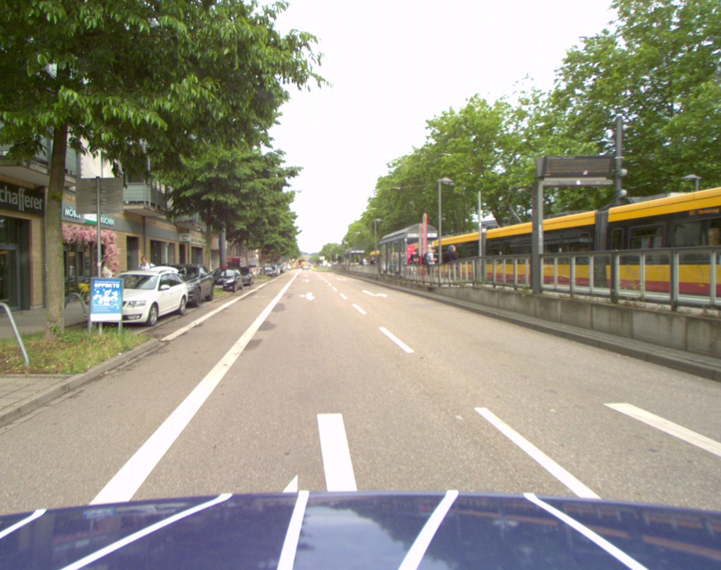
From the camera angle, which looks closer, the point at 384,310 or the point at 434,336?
the point at 434,336

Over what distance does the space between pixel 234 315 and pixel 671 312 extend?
38.1ft

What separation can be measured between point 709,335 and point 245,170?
59.3 feet

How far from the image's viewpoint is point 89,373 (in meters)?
6.26

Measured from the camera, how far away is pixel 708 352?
6.45 m

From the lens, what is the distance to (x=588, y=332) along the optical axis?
8908mm

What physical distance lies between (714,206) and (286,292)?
1840 centimetres

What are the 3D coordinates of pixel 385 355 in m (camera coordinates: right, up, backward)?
(0.37, -1.27, -8.16)

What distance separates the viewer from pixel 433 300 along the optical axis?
672 inches

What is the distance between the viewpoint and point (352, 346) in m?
8.98

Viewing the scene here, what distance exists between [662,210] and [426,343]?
10.5 metres

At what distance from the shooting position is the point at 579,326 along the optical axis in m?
9.12

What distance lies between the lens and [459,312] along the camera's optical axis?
1413cm

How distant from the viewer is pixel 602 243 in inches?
704

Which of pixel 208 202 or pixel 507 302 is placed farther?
pixel 208 202

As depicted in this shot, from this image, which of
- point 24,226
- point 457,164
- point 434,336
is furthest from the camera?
point 457,164

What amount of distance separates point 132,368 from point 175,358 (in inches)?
36.8

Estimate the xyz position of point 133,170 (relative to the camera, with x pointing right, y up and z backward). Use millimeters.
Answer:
(-4537, 2260, -8122)

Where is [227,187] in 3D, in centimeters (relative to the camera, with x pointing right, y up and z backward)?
(-655, 471, -2042)

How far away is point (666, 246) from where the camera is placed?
18.0 meters

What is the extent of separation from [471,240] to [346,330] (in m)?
21.7

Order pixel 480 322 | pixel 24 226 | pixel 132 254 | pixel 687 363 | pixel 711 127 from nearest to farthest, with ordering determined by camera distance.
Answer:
pixel 687 363, pixel 480 322, pixel 24 226, pixel 132 254, pixel 711 127
